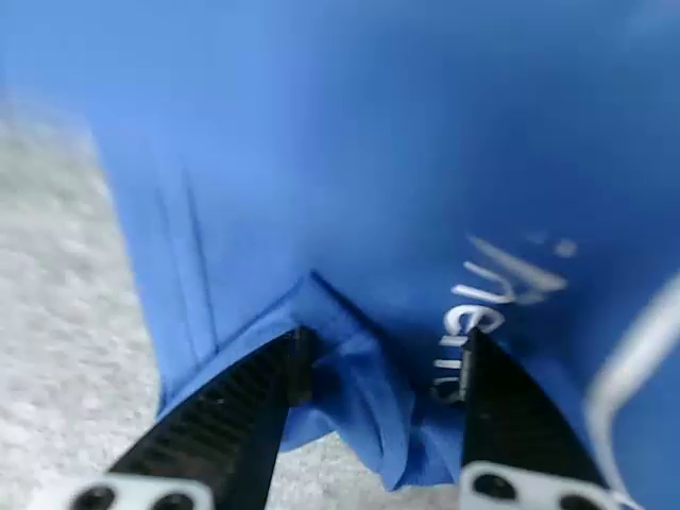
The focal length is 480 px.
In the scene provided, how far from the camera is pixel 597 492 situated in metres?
0.07

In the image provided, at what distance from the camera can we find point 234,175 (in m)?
0.10

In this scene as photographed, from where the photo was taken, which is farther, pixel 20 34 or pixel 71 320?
pixel 71 320

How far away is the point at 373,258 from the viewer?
111 millimetres

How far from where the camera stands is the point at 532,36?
80 mm

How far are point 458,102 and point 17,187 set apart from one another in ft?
0.32

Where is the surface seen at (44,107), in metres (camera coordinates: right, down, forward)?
(-0.057, -0.029, 0.097)

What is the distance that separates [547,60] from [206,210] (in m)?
0.07

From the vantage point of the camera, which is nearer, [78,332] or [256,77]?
[256,77]

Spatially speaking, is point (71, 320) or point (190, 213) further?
point (71, 320)

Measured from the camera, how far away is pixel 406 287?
11.5 cm

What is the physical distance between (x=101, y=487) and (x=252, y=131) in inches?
2.58

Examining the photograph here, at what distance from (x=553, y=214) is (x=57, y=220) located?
11.1cm

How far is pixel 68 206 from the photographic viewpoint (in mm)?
112

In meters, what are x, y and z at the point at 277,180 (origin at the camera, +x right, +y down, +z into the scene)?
(-0.011, -0.015, 0.100)

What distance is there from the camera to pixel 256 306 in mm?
124

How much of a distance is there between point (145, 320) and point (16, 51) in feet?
0.23

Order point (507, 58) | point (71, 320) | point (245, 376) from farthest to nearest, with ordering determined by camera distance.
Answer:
point (71, 320) > point (245, 376) > point (507, 58)

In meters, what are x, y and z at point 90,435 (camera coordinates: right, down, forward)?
(-0.086, 0.067, 0.175)

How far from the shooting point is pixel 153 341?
0.14m

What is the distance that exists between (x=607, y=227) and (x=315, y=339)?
0.234 feet

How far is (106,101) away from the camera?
0.313 feet

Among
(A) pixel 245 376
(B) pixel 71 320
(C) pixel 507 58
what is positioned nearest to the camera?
(C) pixel 507 58
